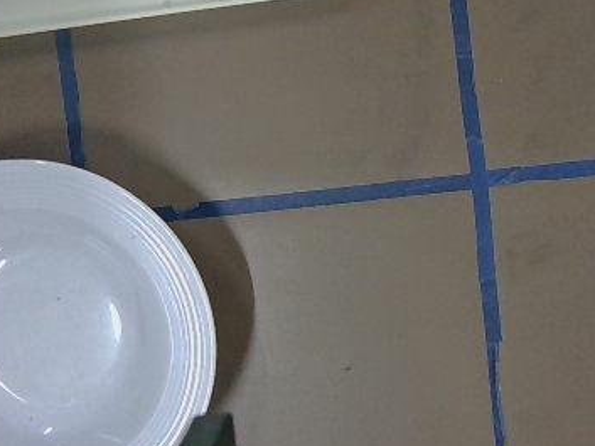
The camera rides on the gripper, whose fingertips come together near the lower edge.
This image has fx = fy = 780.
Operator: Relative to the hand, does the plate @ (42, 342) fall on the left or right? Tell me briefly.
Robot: Measured against the claw, the plate @ (42, 342) lies left.
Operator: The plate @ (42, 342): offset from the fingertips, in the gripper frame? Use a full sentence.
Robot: Go 24.4 cm to the left, 10.3 cm down and 32.2 cm forward.
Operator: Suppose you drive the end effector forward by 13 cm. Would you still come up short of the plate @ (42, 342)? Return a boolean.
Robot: True
